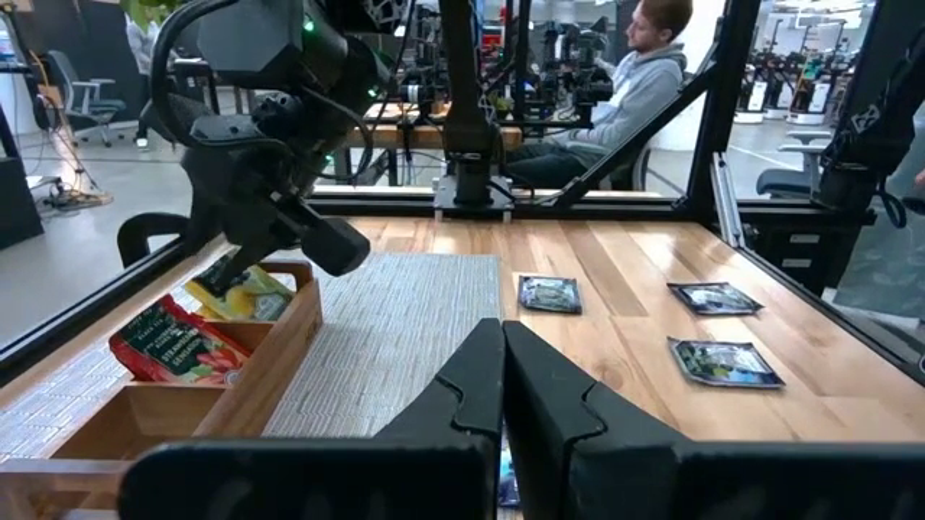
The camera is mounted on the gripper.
The gripper's remaining advance to be level with the dark packet seen at <547, 293> is 37.4 cm.
To be in line with the wooden tray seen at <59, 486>, the fingertips should slide 19.9 cm to the left.
The fingertips would come level with the wooden tray after a forward move of 7.0 cm.
The dark packet seen at <547, 293> is positioned to the gripper's right.
